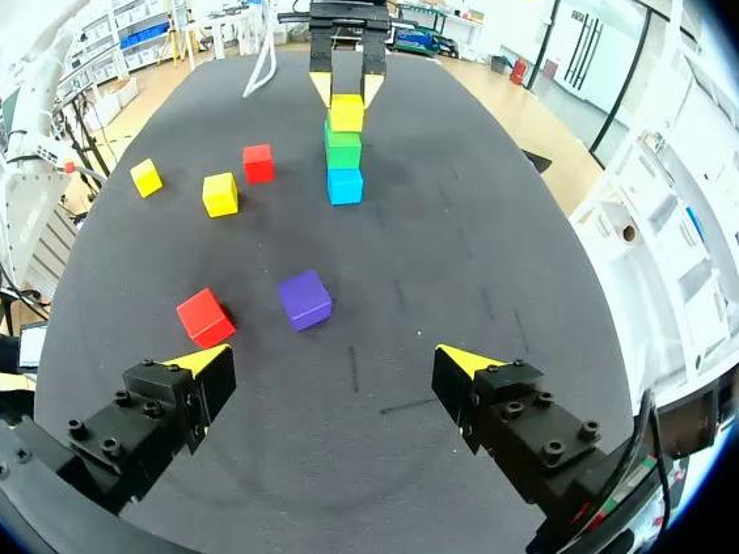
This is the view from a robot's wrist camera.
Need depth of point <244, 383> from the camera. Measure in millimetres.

It's about 177 mm away.

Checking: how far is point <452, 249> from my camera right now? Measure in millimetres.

The camera is 264 mm from point <452, 249>.

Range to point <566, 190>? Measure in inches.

The camera is 69.6 in from point <566, 190>.

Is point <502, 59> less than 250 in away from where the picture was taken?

yes

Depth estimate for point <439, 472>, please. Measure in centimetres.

Its depth is about 16.4 cm.

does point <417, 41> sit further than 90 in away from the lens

yes

